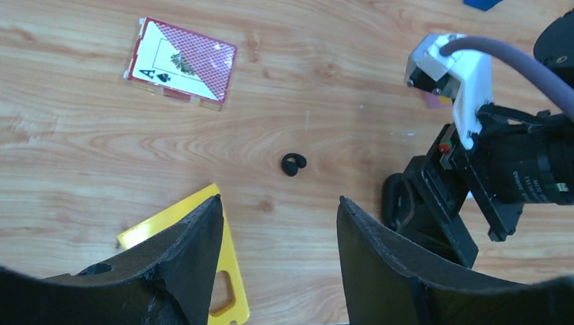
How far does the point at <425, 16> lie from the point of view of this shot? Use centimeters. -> about 45.0 cm
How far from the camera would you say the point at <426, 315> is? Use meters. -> about 0.061 m
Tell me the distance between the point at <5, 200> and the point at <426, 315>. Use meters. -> about 0.342 m
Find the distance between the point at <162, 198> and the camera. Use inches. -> about 12.5 in
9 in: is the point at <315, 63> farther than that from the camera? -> yes
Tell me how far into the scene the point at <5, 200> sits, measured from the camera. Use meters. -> about 0.281 m
